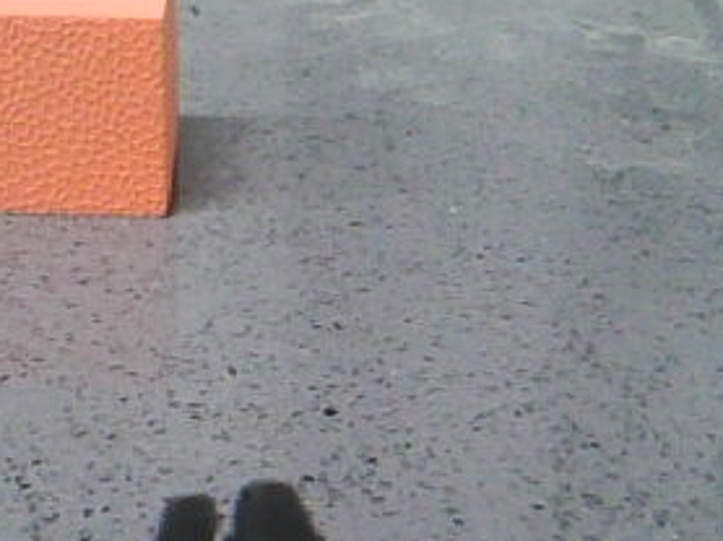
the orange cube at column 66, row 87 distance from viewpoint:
0.34 meters
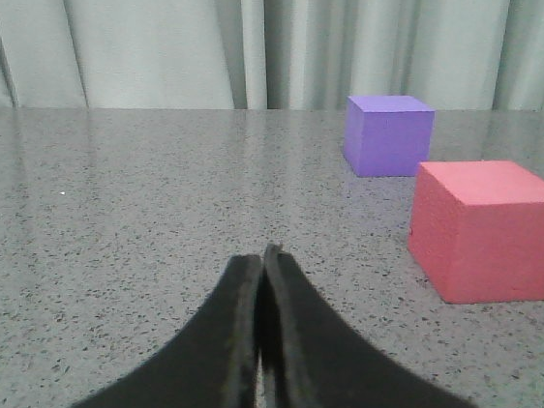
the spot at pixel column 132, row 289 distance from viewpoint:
0.27 meters
